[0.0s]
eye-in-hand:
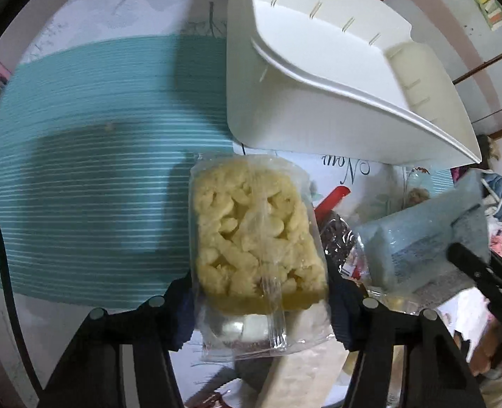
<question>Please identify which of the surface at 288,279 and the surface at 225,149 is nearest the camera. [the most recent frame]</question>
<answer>the surface at 288,279</answer>
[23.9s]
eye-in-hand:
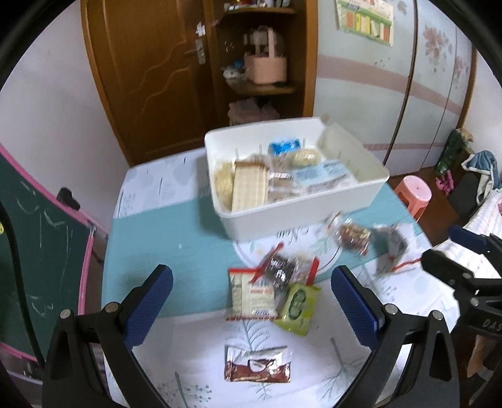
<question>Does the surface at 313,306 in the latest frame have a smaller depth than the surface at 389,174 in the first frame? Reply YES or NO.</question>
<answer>NO</answer>
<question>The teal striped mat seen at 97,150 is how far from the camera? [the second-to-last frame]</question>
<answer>0.120 meters</answer>
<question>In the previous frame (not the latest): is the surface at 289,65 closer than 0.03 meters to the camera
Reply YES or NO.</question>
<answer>NO</answer>
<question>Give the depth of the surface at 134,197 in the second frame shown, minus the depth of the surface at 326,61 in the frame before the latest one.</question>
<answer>0.203 meters</answer>
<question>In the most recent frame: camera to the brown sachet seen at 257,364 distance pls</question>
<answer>0.184 meters</answer>
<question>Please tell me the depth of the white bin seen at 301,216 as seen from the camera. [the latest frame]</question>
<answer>0.298 meters</answer>
